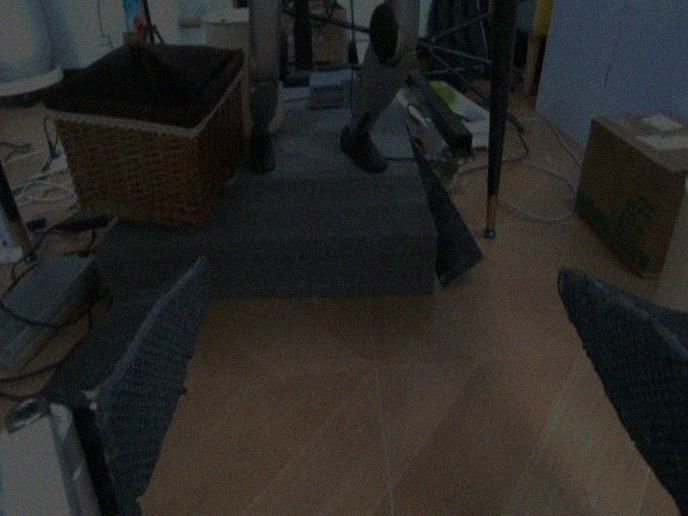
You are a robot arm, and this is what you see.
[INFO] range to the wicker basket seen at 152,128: 82cm
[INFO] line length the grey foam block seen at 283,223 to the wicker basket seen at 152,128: 31cm
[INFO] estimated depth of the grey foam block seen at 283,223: 93cm
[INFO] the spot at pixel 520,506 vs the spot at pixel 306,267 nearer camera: the spot at pixel 520,506
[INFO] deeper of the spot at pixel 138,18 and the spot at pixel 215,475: the spot at pixel 138,18
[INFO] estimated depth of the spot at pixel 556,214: 115cm
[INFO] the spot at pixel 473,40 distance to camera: 197cm
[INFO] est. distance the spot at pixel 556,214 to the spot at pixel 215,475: 103cm
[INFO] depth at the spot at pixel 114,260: 90cm
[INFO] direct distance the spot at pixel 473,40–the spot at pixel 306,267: 153cm
